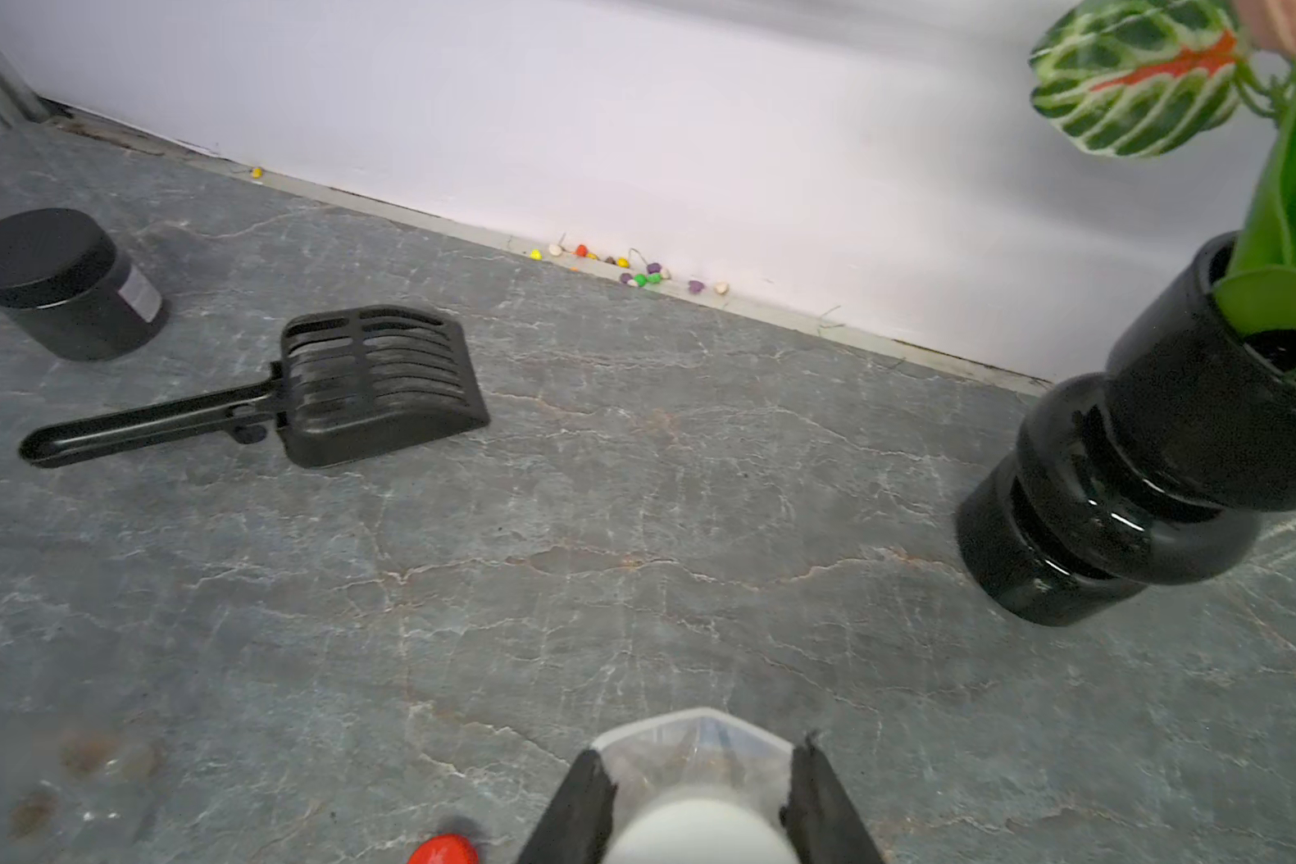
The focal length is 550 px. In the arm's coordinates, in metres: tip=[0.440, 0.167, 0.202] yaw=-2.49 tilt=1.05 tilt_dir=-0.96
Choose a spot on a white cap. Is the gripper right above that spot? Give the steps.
White cap: at (698, 855)
Going straight down, the gripper lands at: (665, 836)
Gap right in the picture: about -0.001 m
Gap up in the picture: about -0.010 m
Picture right, in the arm's axes = (cos(yaw), sin(yaw)) = (cos(-2.49), sin(-2.49)) = (-0.795, -0.606)
Picture up, in the arm's axes = (-sin(yaw), cos(yaw)) = (0.606, -0.795)
Move = gap right * picture right + gap up * picture up = -0.001 * (-0.795, -0.606) + (-0.010) * (0.606, -0.795) = (-0.005, 0.009) m
New position = tip + move = (0.440, 0.167) + (-0.005, 0.009) = (0.435, 0.176) m
Distance to move = sqrt((-0.005)^2 + 0.009^2) = 0.010 m
Lined up (within 0.02 m)? 0.010 < 0.02, so yes
